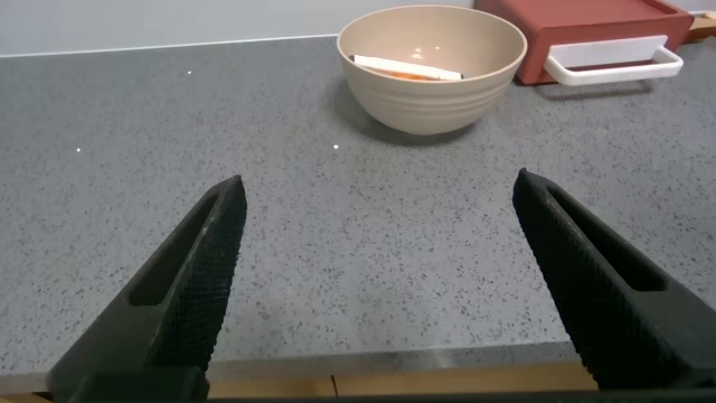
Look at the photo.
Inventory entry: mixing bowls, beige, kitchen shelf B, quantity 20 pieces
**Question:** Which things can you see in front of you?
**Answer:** I can see a beige bowl with a white and orange item inside, a red box-like object with a white handle, and a speckled grey counter between two black gripper fingers.

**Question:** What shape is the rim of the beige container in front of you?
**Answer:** Round

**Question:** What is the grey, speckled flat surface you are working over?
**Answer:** A countertop

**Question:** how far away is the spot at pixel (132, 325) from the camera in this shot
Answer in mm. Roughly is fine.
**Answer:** 67 mm

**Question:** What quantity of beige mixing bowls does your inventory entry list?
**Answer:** 20 pieces

